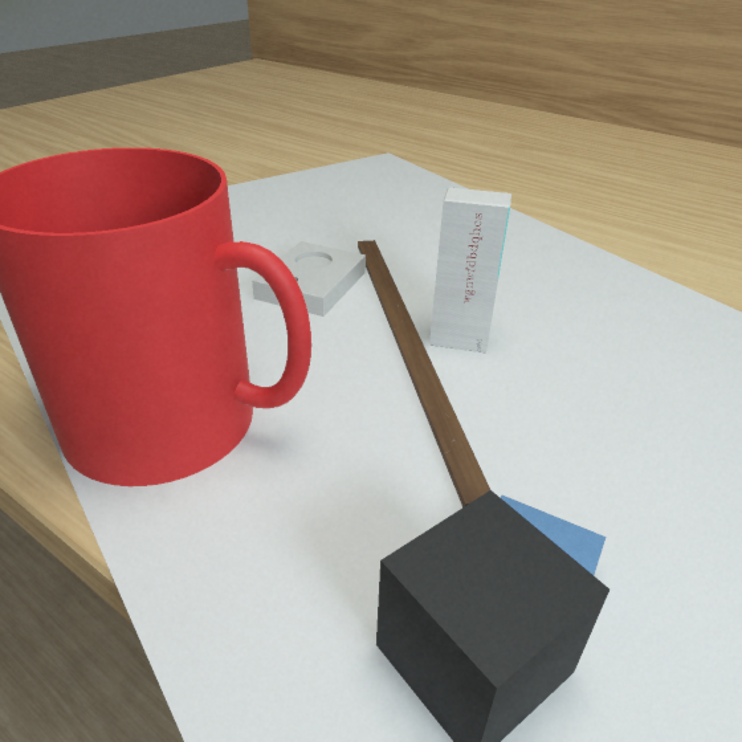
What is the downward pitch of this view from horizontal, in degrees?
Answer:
37°.
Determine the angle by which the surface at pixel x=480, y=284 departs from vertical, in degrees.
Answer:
0°.
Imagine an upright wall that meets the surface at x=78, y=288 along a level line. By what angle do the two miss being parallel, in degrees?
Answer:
0°.
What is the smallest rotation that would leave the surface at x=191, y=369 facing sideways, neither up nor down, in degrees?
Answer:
0°.
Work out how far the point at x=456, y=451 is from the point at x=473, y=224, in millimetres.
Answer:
116 millimeters.
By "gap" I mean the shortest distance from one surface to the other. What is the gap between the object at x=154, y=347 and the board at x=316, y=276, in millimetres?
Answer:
74 millimeters.
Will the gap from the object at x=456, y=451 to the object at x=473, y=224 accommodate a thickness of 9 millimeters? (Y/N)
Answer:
N.
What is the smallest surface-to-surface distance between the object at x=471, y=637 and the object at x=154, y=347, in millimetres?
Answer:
91 millimeters.
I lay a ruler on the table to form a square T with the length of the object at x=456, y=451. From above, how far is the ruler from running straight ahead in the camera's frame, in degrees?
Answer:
79°.
